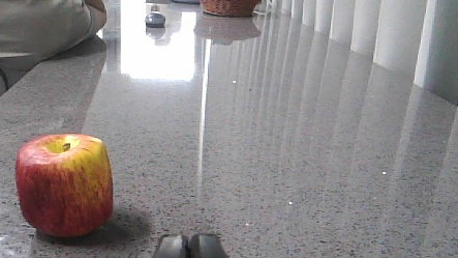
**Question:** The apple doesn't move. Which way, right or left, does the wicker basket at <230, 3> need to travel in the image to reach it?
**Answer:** left

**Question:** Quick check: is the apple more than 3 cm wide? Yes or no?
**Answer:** yes

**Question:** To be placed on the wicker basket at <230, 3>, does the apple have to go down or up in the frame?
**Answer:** up

